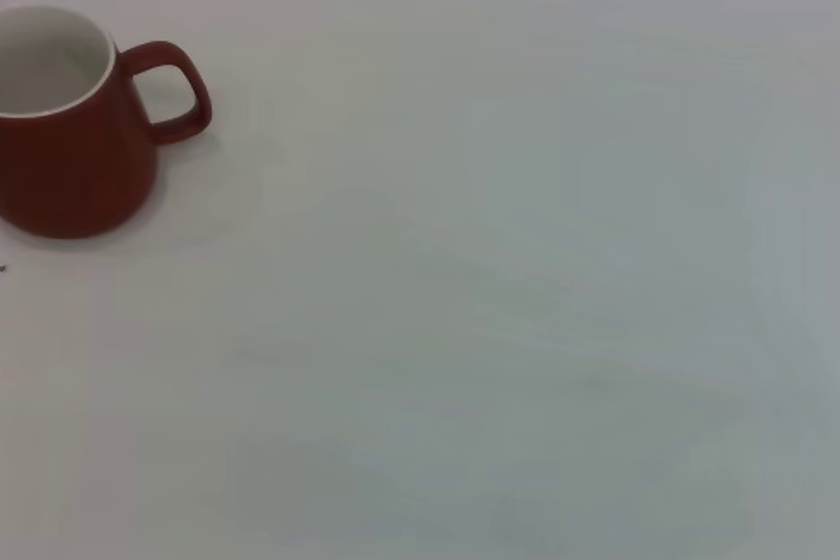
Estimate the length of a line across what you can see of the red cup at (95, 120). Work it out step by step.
Real size ≈ 10.4 cm
Endpoints: (95, 24), (95, 234)
Size in the image = 234 - 24 = 210 px
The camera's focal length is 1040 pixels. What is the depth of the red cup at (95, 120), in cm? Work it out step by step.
Distance from the camera = focal length * real size / size in the image = 1040 * 10.4 / 210 = 51.5 cm
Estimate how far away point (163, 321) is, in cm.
53.5
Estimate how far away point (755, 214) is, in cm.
60.0
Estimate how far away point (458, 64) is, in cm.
63.9
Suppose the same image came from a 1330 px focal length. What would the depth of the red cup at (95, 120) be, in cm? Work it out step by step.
Distance from the camera = focal length * real size / size in the image = 1330 * 10.4 / 210 = 65.9 cm
